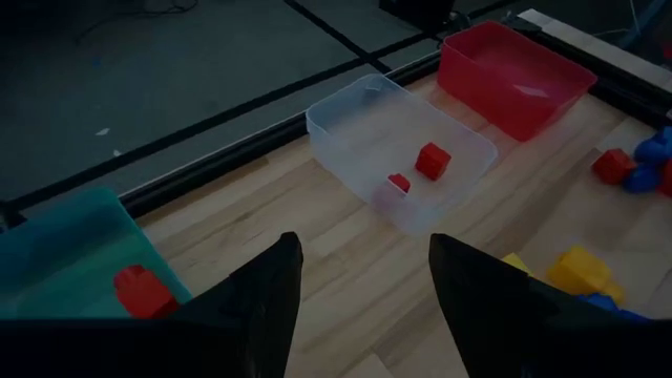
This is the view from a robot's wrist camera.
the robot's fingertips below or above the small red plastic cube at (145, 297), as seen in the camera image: above
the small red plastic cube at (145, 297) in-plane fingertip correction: left by 0.17 m, down by 0.12 m
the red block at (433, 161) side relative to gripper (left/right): right
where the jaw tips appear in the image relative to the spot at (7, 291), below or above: above
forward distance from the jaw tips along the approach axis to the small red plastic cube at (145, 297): 0.13 m
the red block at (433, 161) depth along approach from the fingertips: 0.28 m
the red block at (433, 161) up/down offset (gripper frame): down by 0.04 m
